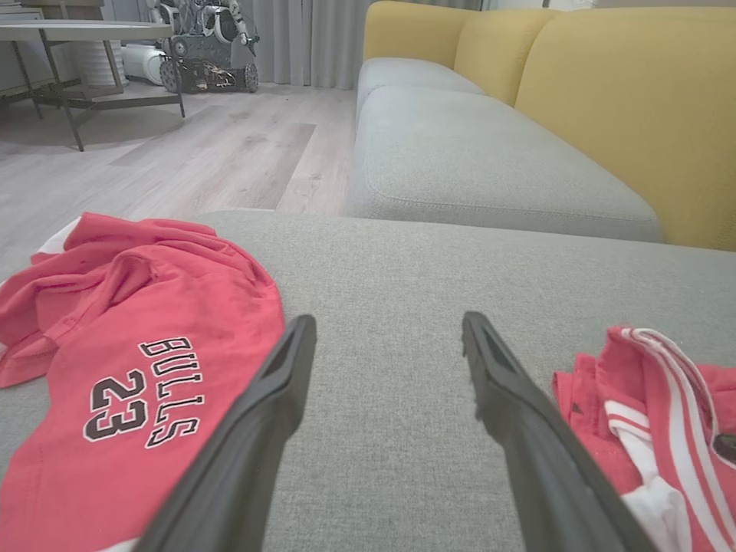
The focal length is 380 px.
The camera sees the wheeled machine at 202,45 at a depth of 285 cm.
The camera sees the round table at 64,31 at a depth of 149 cm.
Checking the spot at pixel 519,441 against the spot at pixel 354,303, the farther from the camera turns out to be the spot at pixel 354,303.
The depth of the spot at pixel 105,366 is 22 cm.
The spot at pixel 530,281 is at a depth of 34 cm.
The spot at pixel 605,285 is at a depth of 34 cm.
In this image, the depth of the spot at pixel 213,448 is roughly 7 cm.
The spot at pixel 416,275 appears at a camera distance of 34 cm.
